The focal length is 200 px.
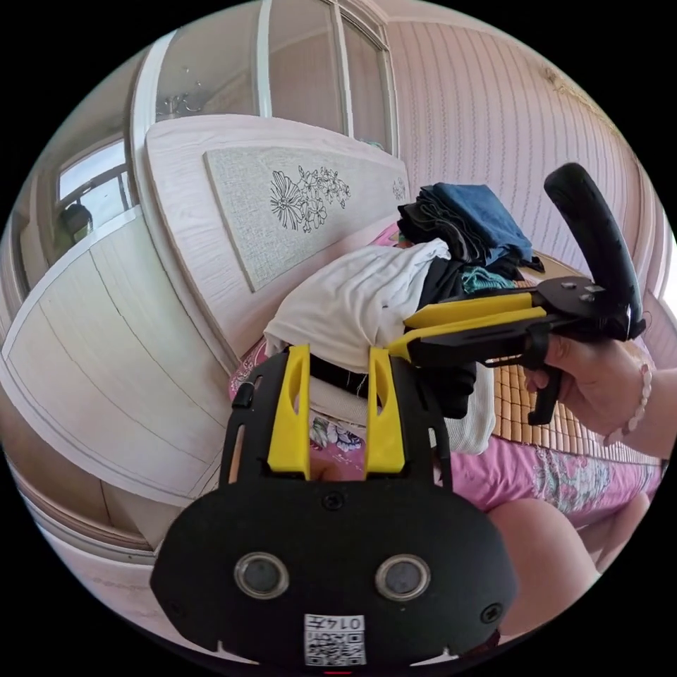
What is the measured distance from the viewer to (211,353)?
0.58m

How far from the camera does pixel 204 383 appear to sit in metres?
0.57

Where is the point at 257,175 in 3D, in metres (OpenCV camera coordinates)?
(-0.196, -0.400, 0.342)

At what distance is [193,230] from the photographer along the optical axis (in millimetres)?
286

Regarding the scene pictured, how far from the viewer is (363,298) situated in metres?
0.21

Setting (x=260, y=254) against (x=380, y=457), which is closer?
(x=380, y=457)

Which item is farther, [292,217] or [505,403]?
[292,217]

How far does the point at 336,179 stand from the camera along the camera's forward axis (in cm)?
56.7

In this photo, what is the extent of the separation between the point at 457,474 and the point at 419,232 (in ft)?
1.76

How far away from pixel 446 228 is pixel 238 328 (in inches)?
21.14

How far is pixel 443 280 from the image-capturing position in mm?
272

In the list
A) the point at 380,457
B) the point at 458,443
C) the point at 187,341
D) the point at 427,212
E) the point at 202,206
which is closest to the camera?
the point at 380,457

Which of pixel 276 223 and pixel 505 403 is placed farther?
pixel 276 223

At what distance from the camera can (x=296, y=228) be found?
0.50 m

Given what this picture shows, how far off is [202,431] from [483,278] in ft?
3.32

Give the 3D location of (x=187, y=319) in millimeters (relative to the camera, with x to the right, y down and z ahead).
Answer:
(-442, -77, 469)

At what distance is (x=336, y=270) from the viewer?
0.998ft

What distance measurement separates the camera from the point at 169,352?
0.44 meters

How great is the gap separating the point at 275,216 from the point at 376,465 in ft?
1.80

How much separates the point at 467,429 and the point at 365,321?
0.18m

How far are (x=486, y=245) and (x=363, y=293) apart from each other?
0.34m

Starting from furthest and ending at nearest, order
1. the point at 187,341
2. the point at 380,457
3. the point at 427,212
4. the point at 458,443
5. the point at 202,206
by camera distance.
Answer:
the point at 187,341 > the point at 427,212 > the point at 202,206 > the point at 458,443 > the point at 380,457

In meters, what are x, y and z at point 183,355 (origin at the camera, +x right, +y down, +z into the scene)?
(-0.473, 0.027, 0.485)
